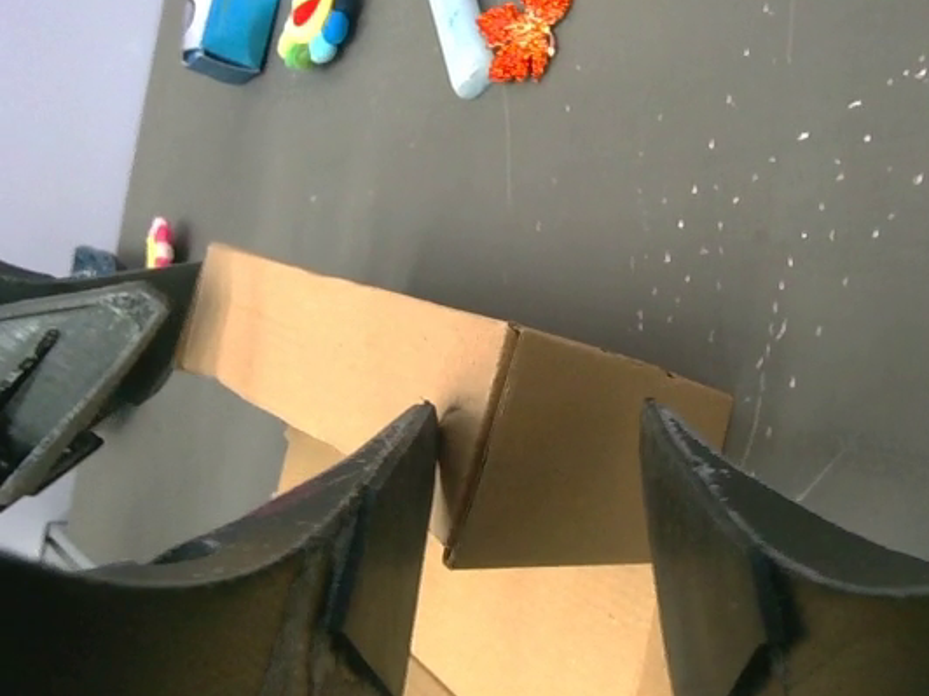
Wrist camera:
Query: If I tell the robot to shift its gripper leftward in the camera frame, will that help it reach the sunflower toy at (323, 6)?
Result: yes
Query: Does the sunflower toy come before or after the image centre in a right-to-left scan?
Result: after
